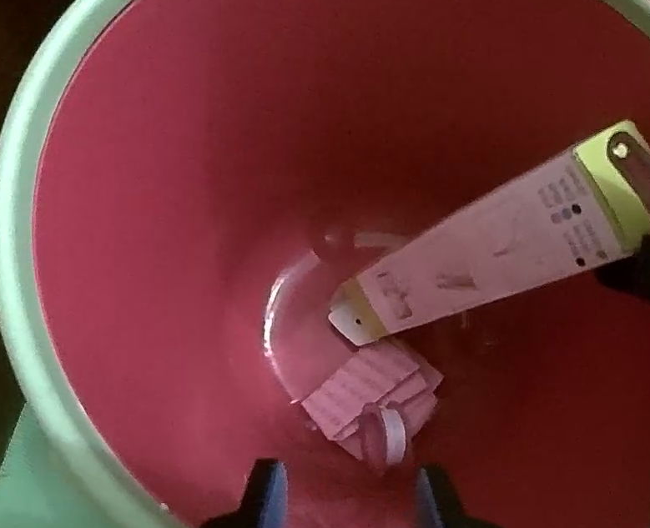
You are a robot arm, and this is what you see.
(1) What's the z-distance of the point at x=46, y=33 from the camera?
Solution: ~25.6 centimetres.
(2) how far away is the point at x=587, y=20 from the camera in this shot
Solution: ~17.9 centimetres.
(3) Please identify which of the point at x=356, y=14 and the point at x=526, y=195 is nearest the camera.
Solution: The point at x=526, y=195.
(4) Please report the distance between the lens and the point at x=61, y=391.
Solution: ~11.4 centimetres.
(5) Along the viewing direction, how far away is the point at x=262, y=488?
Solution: ~9.8 centimetres.
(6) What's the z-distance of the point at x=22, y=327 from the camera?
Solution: ~11.5 centimetres.
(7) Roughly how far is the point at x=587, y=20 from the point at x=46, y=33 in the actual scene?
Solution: ~28.6 centimetres.
